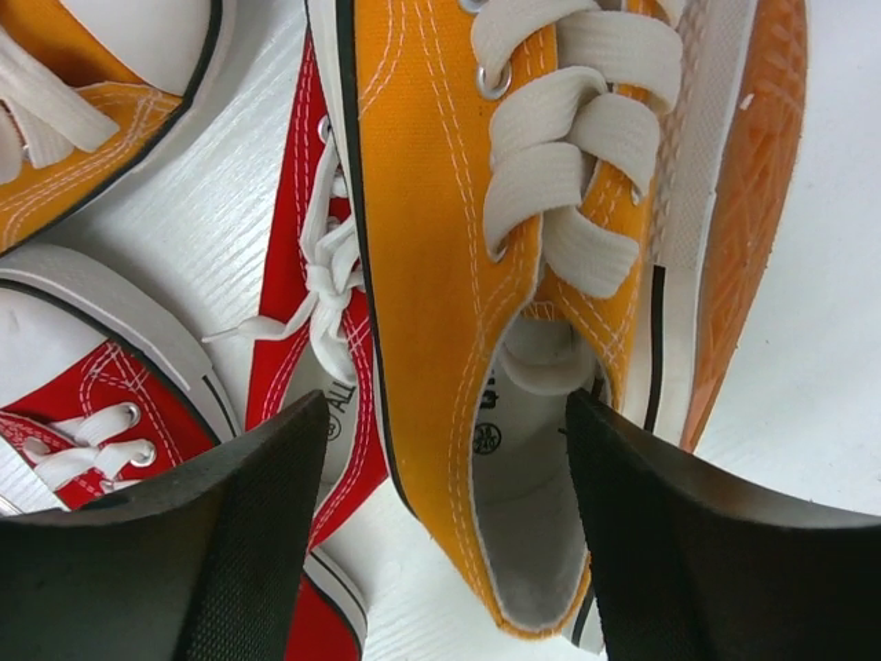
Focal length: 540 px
Which side of the orange-brown outsole at (x=766, y=130) do I put my fingers on to slide it closer to the gripper, right or left, in the camera view?
right
Reading the scene right to left like a line of text, which comes first, the orange shoe at (x=102, y=76) or the orange-brown outsole at (x=766, y=130)?
the orange-brown outsole
To get closer to the orange shoe at (x=102, y=76), which way should the gripper slide sideways in the camera's view, left or right?
left
To hold on to the red shoe at (x=112, y=395) for as long as possible while panning, which way should the camera go, right or left?
left
